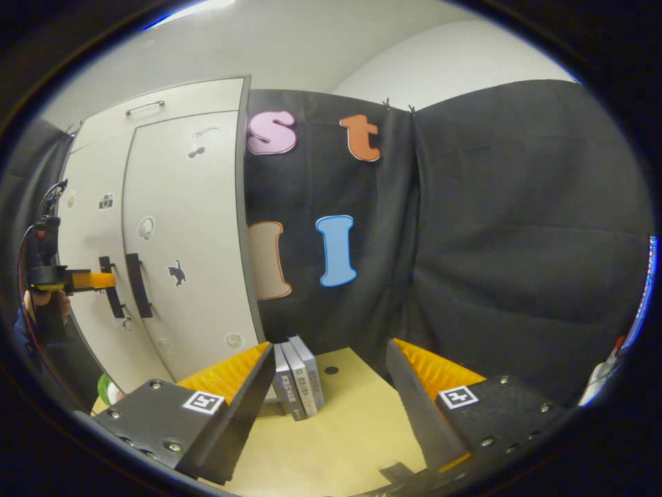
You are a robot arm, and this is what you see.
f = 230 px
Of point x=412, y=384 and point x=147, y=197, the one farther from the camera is point x=147, y=197.
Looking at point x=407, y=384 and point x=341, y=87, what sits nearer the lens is point x=407, y=384.
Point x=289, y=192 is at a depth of 75.1 centimetres.
